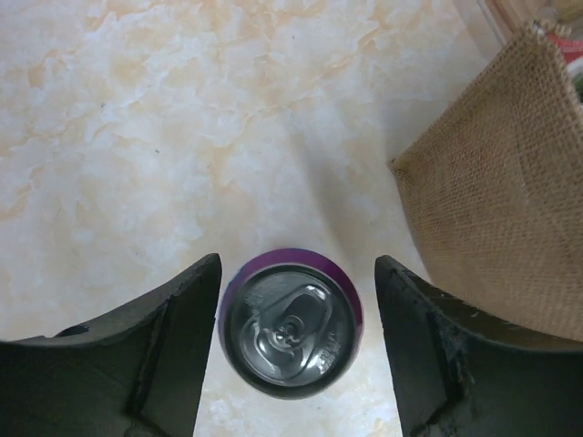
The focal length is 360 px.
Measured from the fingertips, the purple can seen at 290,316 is 2 centimetres away.
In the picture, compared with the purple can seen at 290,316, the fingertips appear higher.
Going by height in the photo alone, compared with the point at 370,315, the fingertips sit higher.
